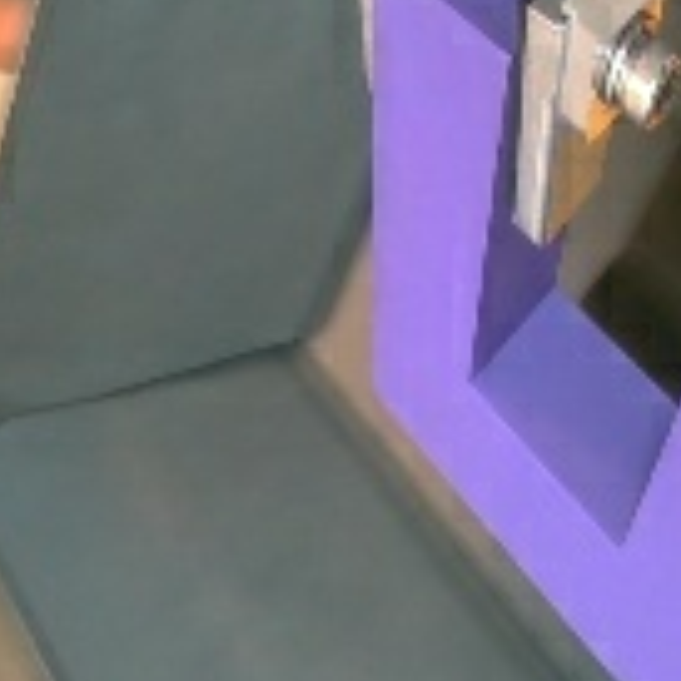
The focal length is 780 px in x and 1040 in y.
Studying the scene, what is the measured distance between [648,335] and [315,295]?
22.0 centimetres

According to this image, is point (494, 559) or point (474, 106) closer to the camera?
point (474, 106)

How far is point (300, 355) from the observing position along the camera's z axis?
54.0 centimetres

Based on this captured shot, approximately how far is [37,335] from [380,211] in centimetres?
40.4

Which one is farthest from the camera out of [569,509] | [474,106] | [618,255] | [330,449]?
[330,449]

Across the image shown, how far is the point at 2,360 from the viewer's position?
519mm

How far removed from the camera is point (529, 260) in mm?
158

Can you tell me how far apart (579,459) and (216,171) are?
1.174ft

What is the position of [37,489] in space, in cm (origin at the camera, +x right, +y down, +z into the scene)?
(-18.8, 6.9, 51.7)

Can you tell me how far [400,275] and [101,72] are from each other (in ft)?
1.11

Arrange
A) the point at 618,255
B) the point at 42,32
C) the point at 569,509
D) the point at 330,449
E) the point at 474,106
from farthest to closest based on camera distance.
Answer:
1. the point at 330,449
2. the point at 42,32
3. the point at 618,255
4. the point at 569,509
5. the point at 474,106

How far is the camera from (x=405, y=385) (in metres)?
0.19

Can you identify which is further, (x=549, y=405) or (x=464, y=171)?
(x=549, y=405)

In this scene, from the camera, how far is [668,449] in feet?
0.40

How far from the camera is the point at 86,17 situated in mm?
441

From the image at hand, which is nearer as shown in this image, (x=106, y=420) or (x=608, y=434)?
(x=608, y=434)

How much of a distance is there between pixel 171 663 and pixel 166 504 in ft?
0.24

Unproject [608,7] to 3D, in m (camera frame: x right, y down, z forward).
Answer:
(0.036, -0.034, 0.100)

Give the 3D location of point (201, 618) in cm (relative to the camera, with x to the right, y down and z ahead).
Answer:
(-8.0, 12.2, 47.4)

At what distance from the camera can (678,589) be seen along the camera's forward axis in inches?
5.37

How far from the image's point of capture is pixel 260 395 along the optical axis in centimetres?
52.7

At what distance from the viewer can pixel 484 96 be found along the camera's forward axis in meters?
0.12

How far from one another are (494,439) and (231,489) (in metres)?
0.35
